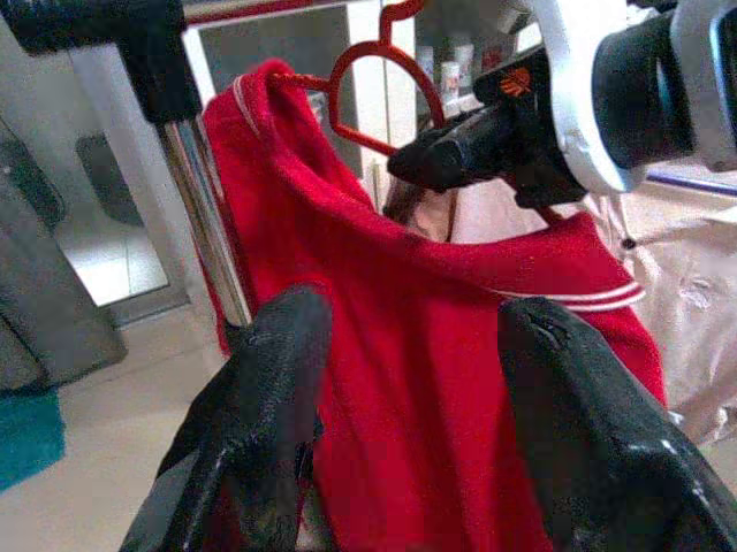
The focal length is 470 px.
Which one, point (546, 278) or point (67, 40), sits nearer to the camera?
point (67, 40)

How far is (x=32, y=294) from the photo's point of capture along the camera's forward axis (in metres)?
0.87

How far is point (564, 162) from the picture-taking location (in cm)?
16.4

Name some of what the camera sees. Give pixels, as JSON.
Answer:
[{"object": "glossy red plastic hanger", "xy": [380, 98]}]

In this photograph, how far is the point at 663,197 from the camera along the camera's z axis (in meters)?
0.36

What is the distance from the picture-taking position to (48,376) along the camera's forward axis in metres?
0.95

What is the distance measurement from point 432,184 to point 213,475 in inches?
5.81

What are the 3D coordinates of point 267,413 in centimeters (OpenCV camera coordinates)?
(-1.4, 1.9, 6.3)

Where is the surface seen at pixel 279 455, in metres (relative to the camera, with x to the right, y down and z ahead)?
(-0.013, 0.025, 0.064)

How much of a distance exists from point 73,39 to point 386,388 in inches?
9.05

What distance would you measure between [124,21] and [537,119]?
0.14 metres

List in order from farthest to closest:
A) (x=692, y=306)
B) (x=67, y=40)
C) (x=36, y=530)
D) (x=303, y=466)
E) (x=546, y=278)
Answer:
(x=36, y=530) → (x=692, y=306) → (x=546, y=278) → (x=67, y=40) → (x=303, y=466)

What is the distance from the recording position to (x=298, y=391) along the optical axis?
0.07 m

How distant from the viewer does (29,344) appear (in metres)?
0.90

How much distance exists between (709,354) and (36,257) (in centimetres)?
101.8

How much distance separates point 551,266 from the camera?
0.20 meters

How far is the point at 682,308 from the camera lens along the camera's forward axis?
0.40 meters

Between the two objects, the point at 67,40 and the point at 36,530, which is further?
the point at 36,530
